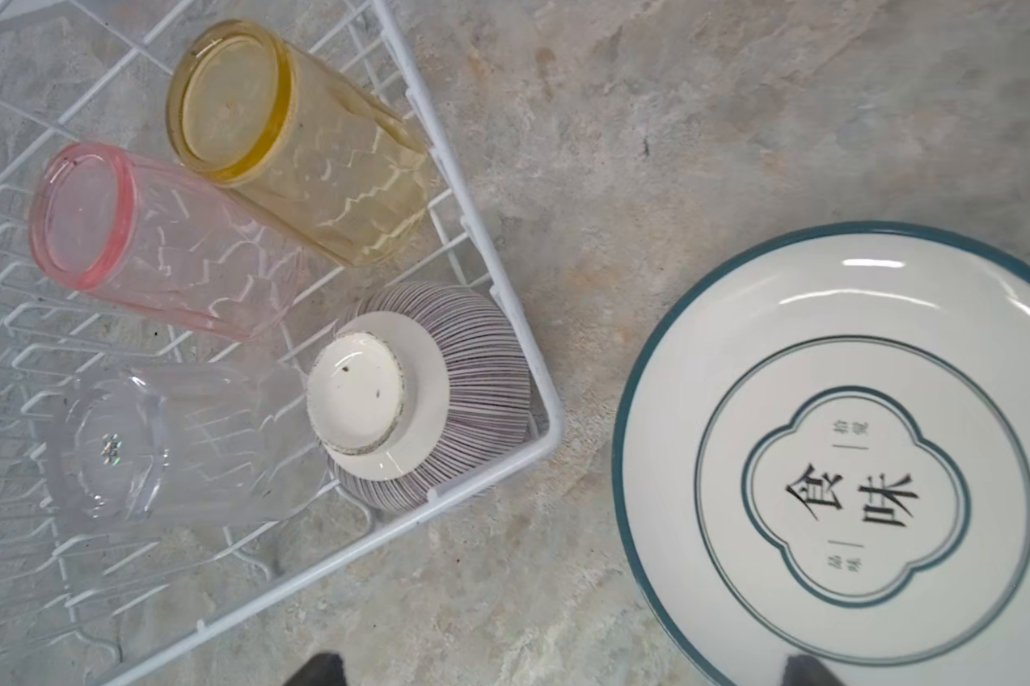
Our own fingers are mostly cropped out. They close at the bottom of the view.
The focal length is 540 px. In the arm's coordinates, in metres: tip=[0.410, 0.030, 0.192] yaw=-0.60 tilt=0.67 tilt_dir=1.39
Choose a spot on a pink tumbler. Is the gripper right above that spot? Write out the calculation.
Pink tumbler: pixel (156, 241)
Going straight down, the gripper lands at: (660, 549)
Offset right in the image ≈ -0.214 m
Offset up in the image ≈ 0.126 m
Image right, in the arm's axes = (cos(yaw), sin(yaw)) = (cos(-0.60), sin(-0.60)) = (0.825, -0.565)
Image up, in the arm's axes = (-sin(yaw), cos(yaw)) = (0.565, 0.825)
Move = offset right × image right + offset up × image up = -0.214 × (0.825, -0.565) + 0.126 × (0.565, 0.825) = (-0.105, 0.225) m
Target = tip + move = (0.410, 0.030) + (-0.105, 0.225) = (0.305, 0.255) m
Length of the move = √((-0.105)² + 0.225²) = 0.248 m
Lined up (within 0.02 m)? 0.248 ≥ 0.02, so no
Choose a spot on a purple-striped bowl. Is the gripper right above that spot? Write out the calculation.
Purple-striped bowl: pixel (432, 393)
Going straight down, the gripper lands at: (660, 549)
Offset right in the image ≈ -0.089 m
Offset up in the image ≈ 0.061 m
Image right, in the arm's axes = (cos(yaw), sin(yaw)) = (cos(-0.60), sin(-0.60)) = (0.825, -0.565)
Image up, in the arm's axes = (-sin(yaw), cos(yaw)) = (0.565, 0.825)
Move = offset right × image right + offset up × image up = -0.089 × (0.825, -0.565) + 0.061 × (0.565, 0.825) = (-0.039, 0.101) m
Target = tip + move = (0.410, 0.030) + (-0.039, 0.101) = (0.371, 0.131) m
Length of the move = √((-0.039)² + 0.101²) = 0.108 m
Lined up (within 0.02 m)? 0.108 ≥ 0.02, so no
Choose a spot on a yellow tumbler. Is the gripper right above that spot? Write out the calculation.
Yellow tumbler: pixel (307, 143)
Going straight down, the gripper lands at: (660, 549)
Offset right in the image ≈ -0.131 m
Offset up in the image ≈ 0.155 m
Image right, in the arm's axes = (cos(yaw), sin(yaw)) = (cos(-0.60), sin(-0.60)) = (0.825, -0.565)
Image up, in the arm's axes = (-sin(yaw), cos(yaw)) = (0.565, 0.825)
Move = offset right × image right + offset up × image up = -0.131 × (0.825, -0.565) + 0.155 × (0.565, 0.825) = (-0.021, 0.202) m
Target = tip + move = (0.410, 0.030) + (-0.021, 0.202) = (0.389, 0.232) m
Length of the move = √((-0.021)² + 0.202²) = 0.203 m
Lined up (within 0.02 m)? 0.203 ≥ 0.02, so no
